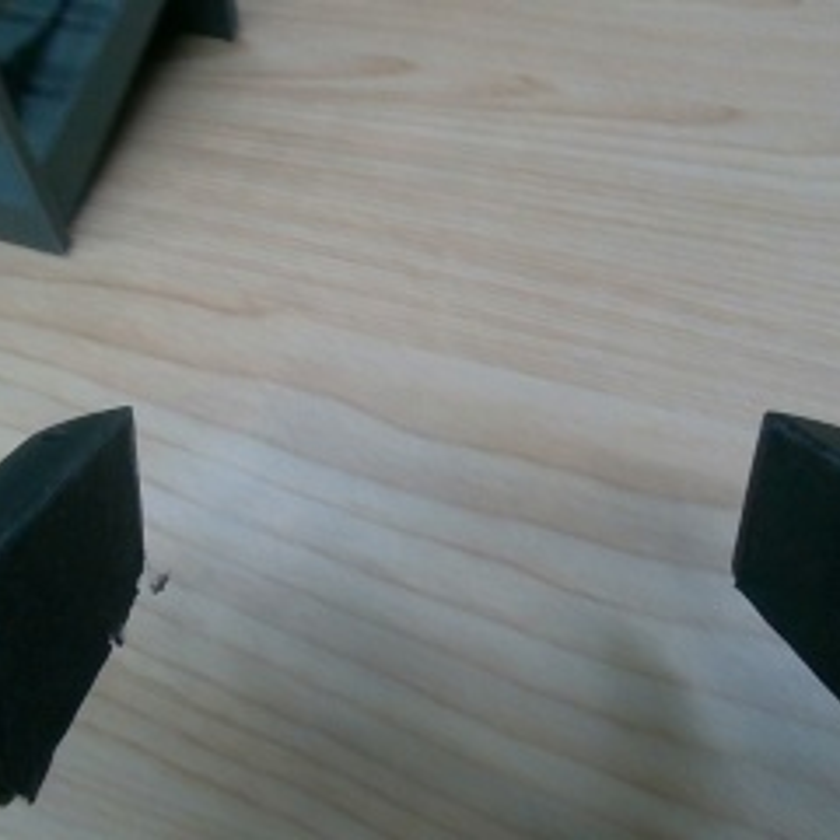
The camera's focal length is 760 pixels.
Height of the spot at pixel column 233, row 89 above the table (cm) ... 0.0
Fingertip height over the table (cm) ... 2.2
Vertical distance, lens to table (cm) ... 11.9
